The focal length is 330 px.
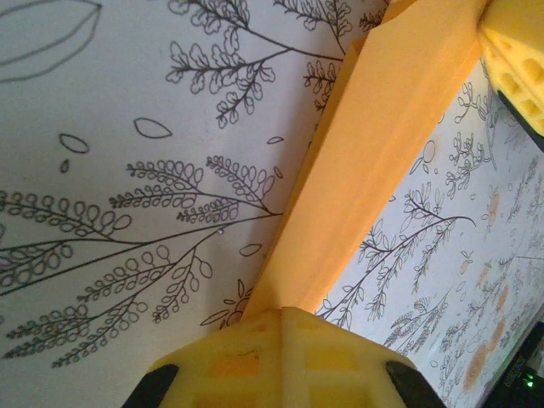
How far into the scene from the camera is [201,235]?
0.073 m

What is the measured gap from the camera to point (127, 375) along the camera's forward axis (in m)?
0.069

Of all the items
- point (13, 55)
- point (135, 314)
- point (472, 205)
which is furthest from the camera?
point (472, 205)

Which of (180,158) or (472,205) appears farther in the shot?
(472,205)

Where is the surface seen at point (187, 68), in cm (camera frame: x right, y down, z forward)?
(-1.7, -2.6, 6.3)

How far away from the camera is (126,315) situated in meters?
0.066

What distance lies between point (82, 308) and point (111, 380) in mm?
18

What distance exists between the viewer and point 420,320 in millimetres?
161

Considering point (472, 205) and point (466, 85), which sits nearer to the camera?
point (466, 85)

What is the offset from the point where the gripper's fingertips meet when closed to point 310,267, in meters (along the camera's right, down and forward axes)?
(0.009, -0.016, 0.003)

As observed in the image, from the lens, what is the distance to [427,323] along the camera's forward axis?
168 mm

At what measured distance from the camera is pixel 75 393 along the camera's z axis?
63 mm

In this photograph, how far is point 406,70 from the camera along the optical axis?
10.4 centimetres

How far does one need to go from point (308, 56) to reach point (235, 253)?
0.168 feet

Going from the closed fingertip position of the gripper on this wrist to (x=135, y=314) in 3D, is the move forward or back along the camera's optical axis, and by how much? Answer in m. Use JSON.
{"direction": "back", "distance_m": 0.026}

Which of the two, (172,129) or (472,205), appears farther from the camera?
(472,205)

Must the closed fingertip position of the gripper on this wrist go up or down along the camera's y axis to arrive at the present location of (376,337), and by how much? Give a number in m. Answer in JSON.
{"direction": "down", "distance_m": 0.021}

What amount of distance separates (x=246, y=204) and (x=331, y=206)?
0.029 metres

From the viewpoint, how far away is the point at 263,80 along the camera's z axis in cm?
7.4

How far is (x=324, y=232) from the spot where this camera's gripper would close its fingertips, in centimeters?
2.9

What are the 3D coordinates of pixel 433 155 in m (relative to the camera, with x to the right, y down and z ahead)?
(0.064, -0.020, 0.132)

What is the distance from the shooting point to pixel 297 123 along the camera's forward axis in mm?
83

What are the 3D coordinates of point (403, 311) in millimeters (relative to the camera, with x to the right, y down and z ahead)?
(57, 48, 147)

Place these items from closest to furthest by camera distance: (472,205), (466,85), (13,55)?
(13,55) < (466,85) < (472,205)

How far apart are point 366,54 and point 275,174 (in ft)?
0.138

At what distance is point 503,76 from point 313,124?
0.104 metres
